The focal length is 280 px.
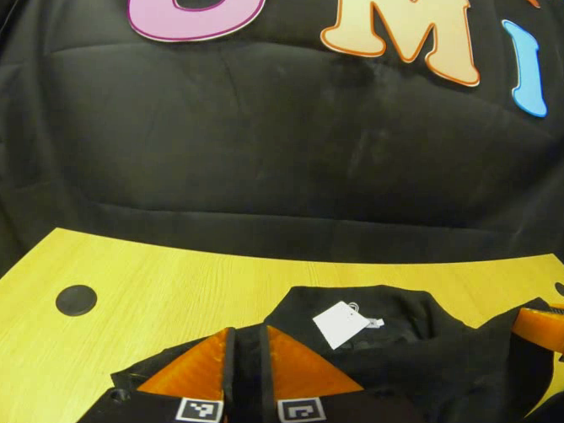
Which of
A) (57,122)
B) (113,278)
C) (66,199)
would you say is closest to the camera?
(113,278)

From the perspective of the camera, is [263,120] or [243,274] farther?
[263,120]

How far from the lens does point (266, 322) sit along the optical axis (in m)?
0.228

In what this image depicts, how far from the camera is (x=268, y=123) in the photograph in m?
0.402

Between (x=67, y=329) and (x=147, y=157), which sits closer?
(x=67, y=329)

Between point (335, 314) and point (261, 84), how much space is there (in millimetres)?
372

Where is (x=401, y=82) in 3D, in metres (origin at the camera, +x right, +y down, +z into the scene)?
(0.212, -0.243, 0.374)

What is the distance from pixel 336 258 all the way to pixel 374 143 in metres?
0.260

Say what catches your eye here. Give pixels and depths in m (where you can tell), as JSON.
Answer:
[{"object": "pale wooden table", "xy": [51, 351]}, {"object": "white tag", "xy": [341, 324], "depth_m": 0.244}, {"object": "black garment", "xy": [430, 377]}]

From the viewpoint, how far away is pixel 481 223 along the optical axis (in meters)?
0.532

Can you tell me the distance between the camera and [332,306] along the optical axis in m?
0.265

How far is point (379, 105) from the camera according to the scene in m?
0.395

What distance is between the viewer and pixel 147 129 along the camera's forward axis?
15.30 inches

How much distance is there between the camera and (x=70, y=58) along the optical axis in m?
0.303

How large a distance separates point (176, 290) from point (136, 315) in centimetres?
5.6

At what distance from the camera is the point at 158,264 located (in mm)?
285

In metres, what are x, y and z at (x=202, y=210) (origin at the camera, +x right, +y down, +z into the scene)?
(-0.141, -0.002, 0.461)

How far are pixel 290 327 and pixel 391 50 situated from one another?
18.69 inches
